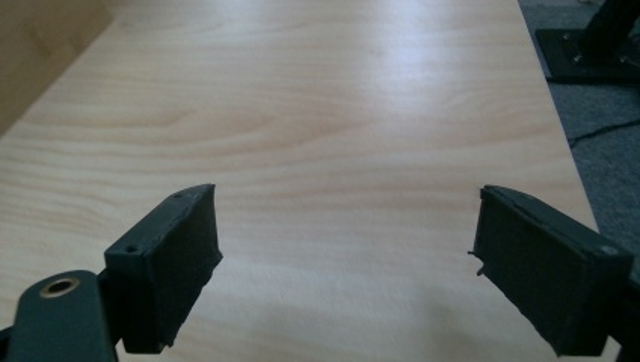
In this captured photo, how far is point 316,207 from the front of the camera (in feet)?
0.487

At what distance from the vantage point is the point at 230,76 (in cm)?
21.1

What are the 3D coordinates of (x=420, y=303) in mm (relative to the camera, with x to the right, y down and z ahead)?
(37, 45, 121)

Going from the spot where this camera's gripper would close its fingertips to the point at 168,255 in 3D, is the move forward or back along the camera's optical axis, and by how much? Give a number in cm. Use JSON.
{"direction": "back", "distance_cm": 4.3}

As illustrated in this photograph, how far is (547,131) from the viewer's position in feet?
0.528

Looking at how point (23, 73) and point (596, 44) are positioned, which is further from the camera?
point (596, 44)

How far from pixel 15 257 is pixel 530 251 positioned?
0.654 ft

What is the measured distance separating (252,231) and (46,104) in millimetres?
178

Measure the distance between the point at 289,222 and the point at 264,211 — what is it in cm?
1.3

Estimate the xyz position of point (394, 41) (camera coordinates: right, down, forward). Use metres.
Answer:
(0.050, -0.092, 0.216)

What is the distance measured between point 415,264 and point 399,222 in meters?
0.019

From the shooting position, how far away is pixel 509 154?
0.155 metres

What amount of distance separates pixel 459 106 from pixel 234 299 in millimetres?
147

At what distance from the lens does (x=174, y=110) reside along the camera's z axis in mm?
197

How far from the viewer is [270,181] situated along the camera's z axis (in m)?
0.159

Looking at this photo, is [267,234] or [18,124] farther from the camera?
[18,124]

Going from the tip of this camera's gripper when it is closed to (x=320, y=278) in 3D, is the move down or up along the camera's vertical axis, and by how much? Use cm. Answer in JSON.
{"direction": "down", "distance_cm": 3.2}

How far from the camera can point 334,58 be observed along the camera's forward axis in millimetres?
212

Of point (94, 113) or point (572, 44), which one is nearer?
point (94, 113)

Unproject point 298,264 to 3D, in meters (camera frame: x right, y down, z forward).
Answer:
(-0.009, 0.034, 0.134)

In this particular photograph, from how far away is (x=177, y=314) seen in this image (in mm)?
73

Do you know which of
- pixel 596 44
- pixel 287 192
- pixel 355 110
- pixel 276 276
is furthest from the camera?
pixel 596 44

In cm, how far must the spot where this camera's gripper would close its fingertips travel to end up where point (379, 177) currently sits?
4.7

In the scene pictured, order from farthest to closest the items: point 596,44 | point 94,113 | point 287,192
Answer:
point 596,44
point 94,113
point 287,192

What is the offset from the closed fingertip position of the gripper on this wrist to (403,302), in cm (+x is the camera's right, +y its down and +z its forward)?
(2.2, 3.9, 0.9)

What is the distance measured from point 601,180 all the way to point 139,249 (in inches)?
47.16

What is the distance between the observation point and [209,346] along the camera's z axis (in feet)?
0.388
